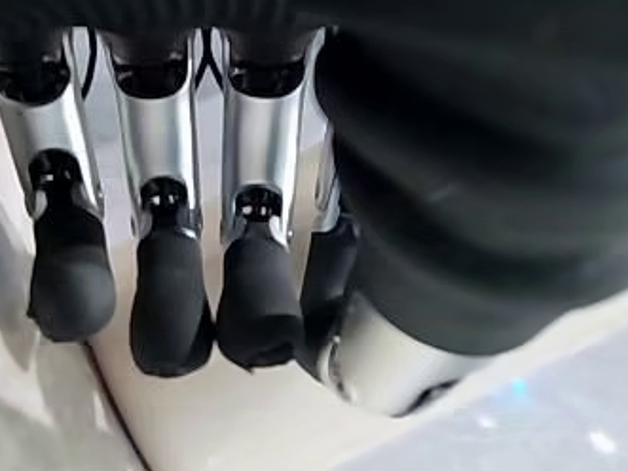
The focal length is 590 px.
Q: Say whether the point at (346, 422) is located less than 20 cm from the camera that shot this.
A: yes
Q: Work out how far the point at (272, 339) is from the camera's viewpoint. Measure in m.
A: approximately 0.119 m
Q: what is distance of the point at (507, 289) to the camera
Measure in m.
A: approximately 0.075 m
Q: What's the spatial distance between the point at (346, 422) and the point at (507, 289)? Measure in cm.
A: approximately 10.5 cm
